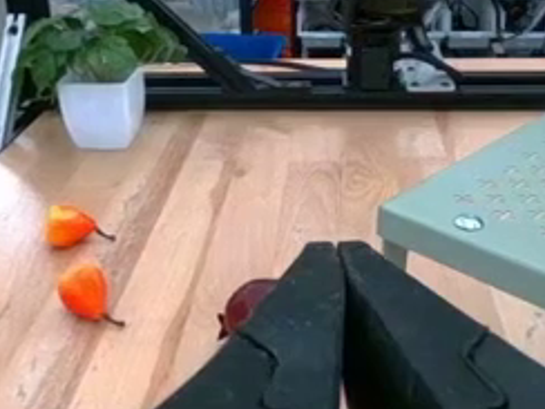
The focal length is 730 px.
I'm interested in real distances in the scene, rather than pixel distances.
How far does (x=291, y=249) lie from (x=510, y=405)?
45.6cm

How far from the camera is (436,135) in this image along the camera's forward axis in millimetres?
689

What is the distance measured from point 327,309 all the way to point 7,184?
0.592 meters

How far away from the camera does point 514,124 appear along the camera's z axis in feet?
2.335

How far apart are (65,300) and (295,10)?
2265 mm

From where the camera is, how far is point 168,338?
431mm

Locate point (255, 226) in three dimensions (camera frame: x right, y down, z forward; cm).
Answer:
(-1.3, 1.6, 54.8)

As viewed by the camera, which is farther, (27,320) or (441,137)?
(441,137)

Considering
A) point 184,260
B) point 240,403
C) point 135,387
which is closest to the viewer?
point 240,403

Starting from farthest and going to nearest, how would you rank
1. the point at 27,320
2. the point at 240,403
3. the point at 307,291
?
1. the point at 27,320
2. the point at 307,291
3. the point at 240,403

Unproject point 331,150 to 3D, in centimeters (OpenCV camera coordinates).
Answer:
(5.4, -5.0, 66.6)

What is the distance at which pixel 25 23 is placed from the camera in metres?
0.725

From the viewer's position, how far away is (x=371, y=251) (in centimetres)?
10.3

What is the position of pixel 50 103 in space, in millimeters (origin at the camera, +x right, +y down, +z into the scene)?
(-242, -110, 773)

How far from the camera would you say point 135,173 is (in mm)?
635

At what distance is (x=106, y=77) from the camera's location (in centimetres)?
63.4

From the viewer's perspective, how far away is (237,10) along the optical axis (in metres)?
2.814

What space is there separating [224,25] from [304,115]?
2.237 m

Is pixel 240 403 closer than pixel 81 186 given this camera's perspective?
Yes

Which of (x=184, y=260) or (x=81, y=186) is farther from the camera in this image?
(x=81, y=186)

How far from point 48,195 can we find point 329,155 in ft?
0.815

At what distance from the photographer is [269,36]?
2.644 meters

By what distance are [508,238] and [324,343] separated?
0.166 metres
